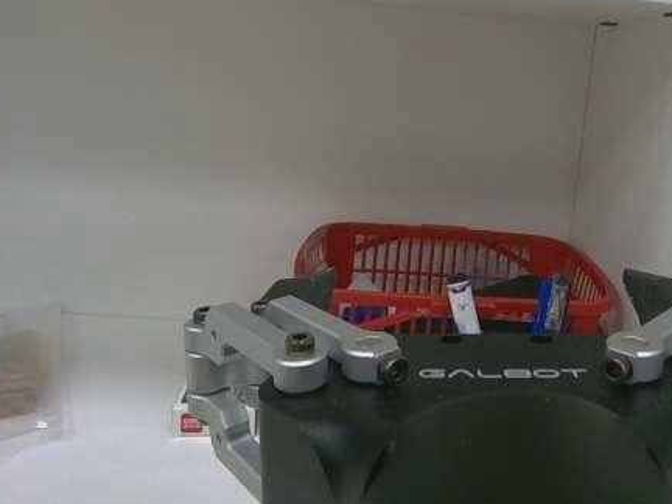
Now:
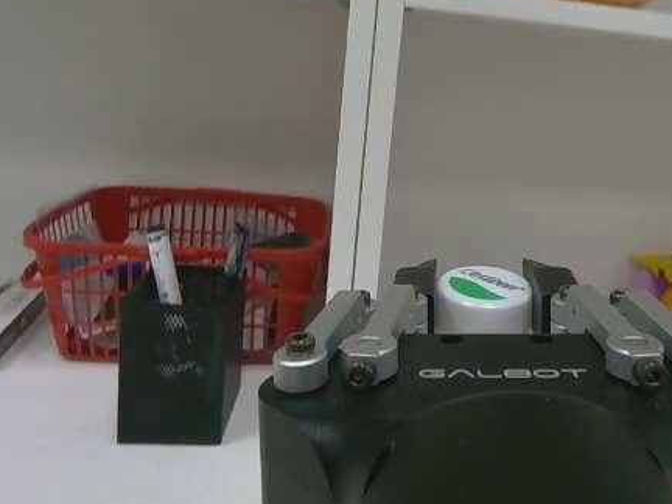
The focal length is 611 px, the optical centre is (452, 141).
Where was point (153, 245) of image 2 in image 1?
[457, 296]
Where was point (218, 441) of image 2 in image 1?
out of view
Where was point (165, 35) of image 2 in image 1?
[399, 57]
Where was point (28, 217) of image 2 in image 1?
[247, 255]
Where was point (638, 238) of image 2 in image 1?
out of view
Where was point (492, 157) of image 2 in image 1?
out of view
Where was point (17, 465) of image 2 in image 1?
out of view
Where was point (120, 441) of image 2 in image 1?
out of view
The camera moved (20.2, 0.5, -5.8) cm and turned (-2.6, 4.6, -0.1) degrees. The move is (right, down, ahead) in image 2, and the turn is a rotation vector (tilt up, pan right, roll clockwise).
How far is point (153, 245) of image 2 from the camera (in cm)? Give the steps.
Same point in image 1: (457, 296)
Lens distortion: small
Without the rotation = (457, 296) rotated by (2.6, -4.6, 0.1) degrees = (408, 267)
Disparity in x = 408 − 153 = 255 px
Pixels from centre = 408 − 452 = -44 px
Depth = (focal length × move right − pixels from centre × move ahead) ÷ disparity = (611 × 20.2 − (-44) × (-5.8)) ÷ 255 = (12342.2 − 255.2) ÷ 255 = 12087 ÷ 255 = 47.4 cm
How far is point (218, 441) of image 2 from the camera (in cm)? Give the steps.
Same point in image 1: out of view, so can't triangulate
Depth by eye ≈ 43.9 cm
